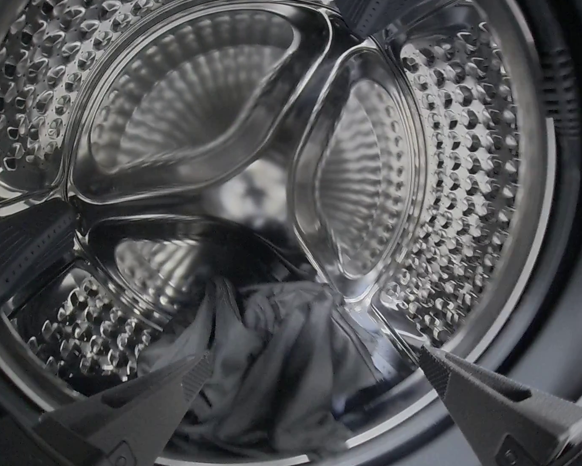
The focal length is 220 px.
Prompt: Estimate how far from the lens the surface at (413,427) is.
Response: 0.107 metres

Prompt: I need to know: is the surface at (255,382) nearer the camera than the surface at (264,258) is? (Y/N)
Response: Y

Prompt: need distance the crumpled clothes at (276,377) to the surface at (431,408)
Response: 0.117 metres

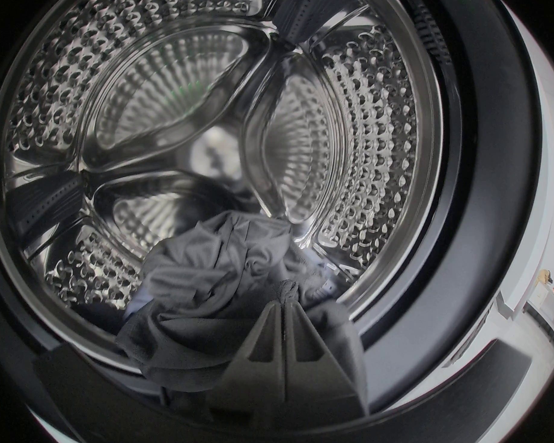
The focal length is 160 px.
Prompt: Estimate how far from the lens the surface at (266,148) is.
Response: 0.237 metres

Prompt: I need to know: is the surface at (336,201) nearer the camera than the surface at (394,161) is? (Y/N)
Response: N

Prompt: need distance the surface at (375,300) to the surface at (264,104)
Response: 0.281 metres

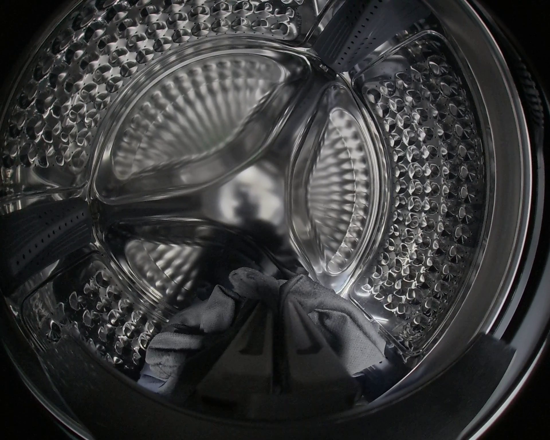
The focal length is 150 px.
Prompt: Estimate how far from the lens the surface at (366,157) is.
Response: 0.234 metres

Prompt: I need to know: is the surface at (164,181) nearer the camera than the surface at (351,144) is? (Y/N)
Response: Y

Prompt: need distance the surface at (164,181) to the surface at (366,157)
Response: 0.320 metres

